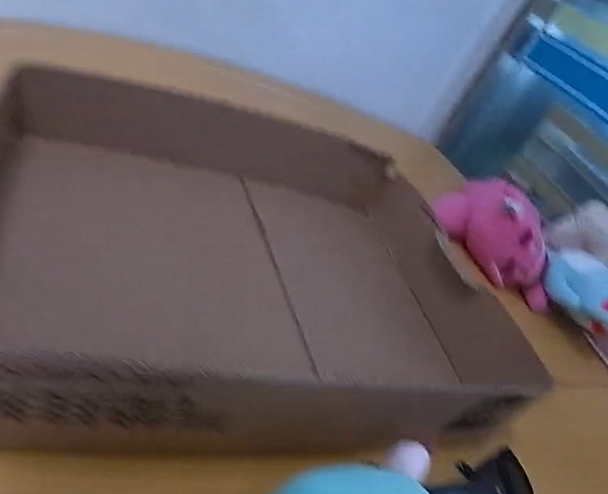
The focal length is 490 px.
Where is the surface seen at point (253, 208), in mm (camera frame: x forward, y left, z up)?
(501, 51, 40)

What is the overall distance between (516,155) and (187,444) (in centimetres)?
114.1

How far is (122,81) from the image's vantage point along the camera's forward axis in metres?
0.43

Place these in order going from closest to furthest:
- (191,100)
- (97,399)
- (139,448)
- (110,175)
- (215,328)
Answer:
1. (97,399)
2. (139,448)
3. (215,328)
4. (110,175)
5. (191,100)

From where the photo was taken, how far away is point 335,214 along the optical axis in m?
0.58

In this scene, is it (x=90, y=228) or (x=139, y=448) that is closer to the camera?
(x=139, y=448)

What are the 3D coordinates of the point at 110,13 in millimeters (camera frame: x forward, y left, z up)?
(831, 356, 478)

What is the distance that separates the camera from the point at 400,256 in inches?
21.89

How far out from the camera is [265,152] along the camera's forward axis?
0.54 metres

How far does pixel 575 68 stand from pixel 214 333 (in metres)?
1.11

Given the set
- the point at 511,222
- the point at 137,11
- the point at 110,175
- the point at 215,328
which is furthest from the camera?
the point at 137,11

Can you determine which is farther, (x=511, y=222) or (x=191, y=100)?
(x=511, y=222)

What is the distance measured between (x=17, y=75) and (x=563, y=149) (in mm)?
1079

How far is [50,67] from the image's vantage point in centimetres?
39.7

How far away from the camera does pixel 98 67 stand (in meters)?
0.67

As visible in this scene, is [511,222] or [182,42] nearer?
[511,222]

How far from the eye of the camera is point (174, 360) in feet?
0.97

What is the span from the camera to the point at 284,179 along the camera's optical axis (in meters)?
0.57

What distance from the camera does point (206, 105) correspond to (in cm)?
48.3

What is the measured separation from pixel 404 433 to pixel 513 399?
0.09 metres

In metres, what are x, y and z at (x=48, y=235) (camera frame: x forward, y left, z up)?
(0.333, 0.189, 0.017)

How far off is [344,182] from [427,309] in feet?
0.63

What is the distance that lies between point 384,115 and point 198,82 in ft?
1.84
